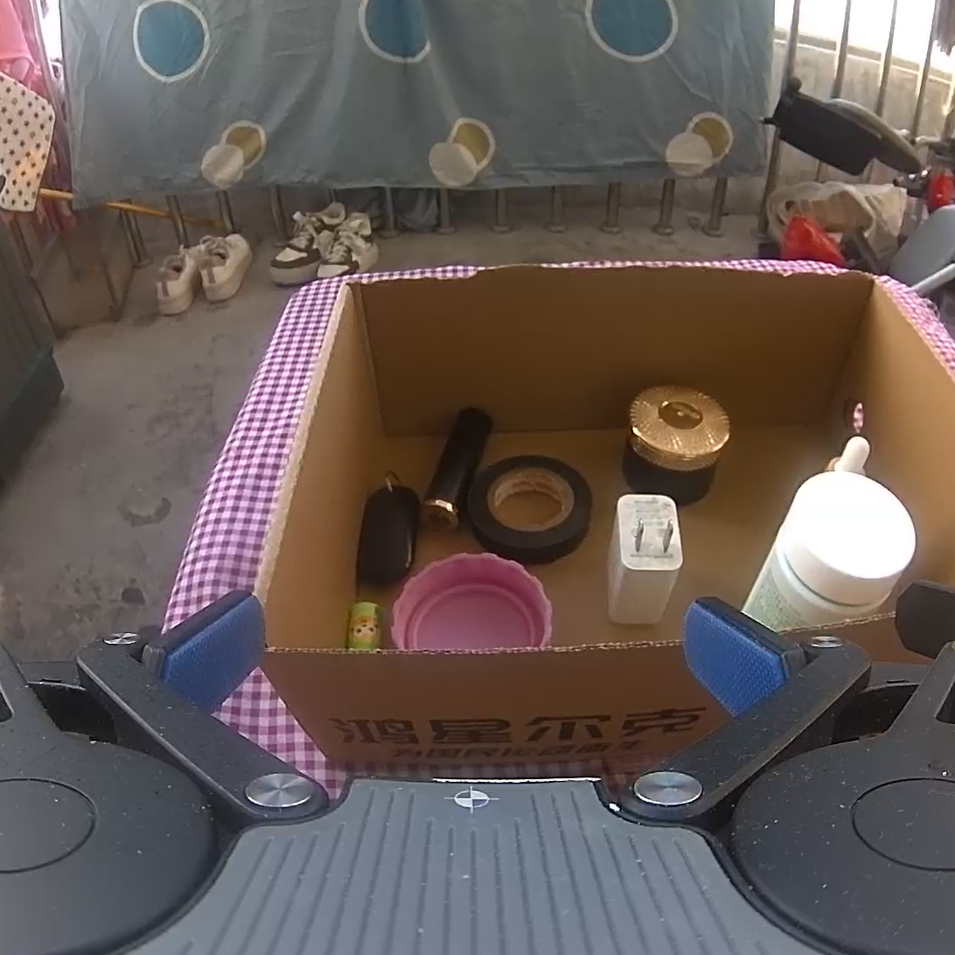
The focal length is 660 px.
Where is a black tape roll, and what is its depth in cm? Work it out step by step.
Position in the image: (557, 539)
Opposite edges: (467, 509), (590, 509)
Size in the image = 590 − 467 = 123 px
True size ≈ 6.3 cm
Depth = focal length × true size / size in the image = 660 × 6.3 / 123 = 33.8 cm
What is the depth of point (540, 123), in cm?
139.3
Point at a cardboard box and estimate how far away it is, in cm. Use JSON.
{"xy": [552, 349], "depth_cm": 35.7}
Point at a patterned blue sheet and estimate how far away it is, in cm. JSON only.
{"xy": [464, 29], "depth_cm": 123.3}
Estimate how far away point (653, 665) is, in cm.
18.6
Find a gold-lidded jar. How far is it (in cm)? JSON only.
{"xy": [679, 428], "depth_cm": 33.0}
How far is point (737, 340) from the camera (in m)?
0.350
